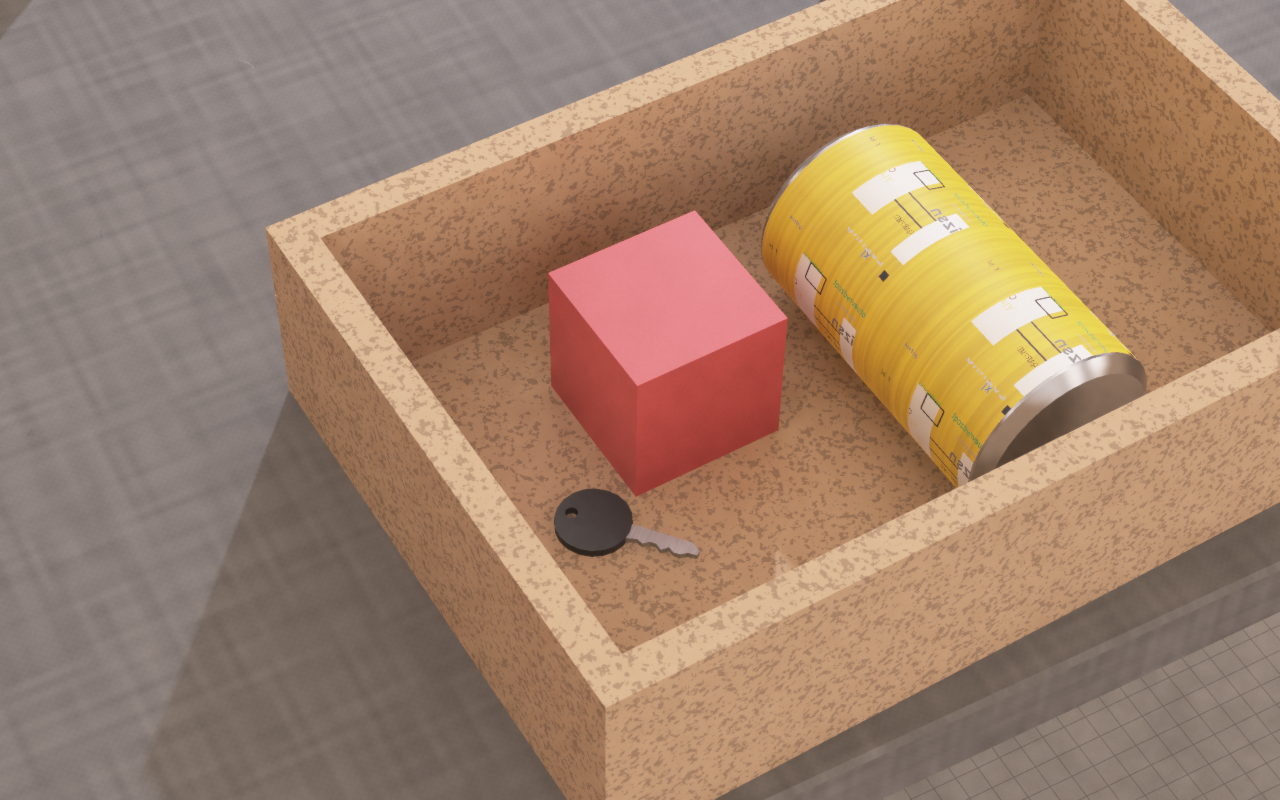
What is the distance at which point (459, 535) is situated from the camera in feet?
2.319

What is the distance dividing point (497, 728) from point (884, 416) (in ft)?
0.548

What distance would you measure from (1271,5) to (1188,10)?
32mm

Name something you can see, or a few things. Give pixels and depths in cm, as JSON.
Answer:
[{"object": "key", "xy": [608, 527], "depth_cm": 77.4}, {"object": "cube", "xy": [666, 351], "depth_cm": 75.4}]

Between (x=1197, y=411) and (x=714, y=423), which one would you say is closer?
(x=1197, y=411)

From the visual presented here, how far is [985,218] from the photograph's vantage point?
2.557 ft

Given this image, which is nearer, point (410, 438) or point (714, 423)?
point (410, 438)

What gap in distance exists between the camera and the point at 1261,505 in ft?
2.577

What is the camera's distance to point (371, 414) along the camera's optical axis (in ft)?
2.422

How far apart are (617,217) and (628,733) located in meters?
0.219

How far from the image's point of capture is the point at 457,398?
811mm

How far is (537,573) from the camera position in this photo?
67.7 centimetres

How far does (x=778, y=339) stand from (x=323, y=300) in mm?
138

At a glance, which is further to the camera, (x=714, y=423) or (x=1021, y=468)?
(x=714, y=423)

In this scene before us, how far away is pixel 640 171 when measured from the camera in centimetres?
81.8

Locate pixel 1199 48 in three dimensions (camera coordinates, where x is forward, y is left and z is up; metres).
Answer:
(0.816, -0.181, 0.113)

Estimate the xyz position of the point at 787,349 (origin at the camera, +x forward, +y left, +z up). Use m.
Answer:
(0.826, -0.048, 0.017)

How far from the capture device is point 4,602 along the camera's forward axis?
76.1 centimetres
